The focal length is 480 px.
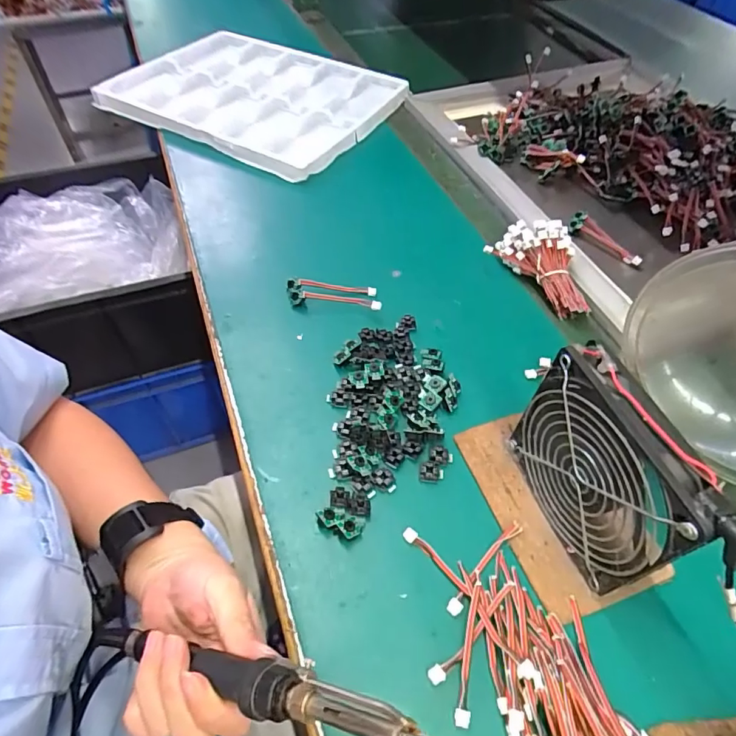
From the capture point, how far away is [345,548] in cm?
33.1

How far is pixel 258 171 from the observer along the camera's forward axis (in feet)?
1.960

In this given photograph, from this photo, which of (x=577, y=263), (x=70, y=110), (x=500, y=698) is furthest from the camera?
(x=70, y=110)

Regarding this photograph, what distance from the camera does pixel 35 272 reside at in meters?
0.831

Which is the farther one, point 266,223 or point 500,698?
point 266,223

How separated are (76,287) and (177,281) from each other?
7.97 inches

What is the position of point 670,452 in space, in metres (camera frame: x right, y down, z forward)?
(0.154, 0.043, 0.247)

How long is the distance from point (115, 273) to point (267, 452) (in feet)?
2.271

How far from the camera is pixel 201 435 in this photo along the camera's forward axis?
3.871 feet

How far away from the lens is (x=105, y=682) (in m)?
0.309

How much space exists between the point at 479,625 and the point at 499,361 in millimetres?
220

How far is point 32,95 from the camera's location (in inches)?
71.61

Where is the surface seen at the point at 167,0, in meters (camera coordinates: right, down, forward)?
(-0.462, -0.846, 1.112)

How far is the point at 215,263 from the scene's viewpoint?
0.493 meters

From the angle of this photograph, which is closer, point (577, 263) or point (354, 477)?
point (354, 477)

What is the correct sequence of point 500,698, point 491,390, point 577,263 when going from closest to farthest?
point 500,698
point 491,390
point 577,263

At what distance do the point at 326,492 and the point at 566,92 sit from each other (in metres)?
0.741

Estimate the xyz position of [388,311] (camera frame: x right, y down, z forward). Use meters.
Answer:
(0.020, -0.053, 0.455)

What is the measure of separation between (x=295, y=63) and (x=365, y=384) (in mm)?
625

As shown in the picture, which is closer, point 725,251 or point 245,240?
point 725,251

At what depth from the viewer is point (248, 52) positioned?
0.788 metres

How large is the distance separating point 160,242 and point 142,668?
774 millimetres

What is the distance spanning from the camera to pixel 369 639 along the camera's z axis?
29.4cm
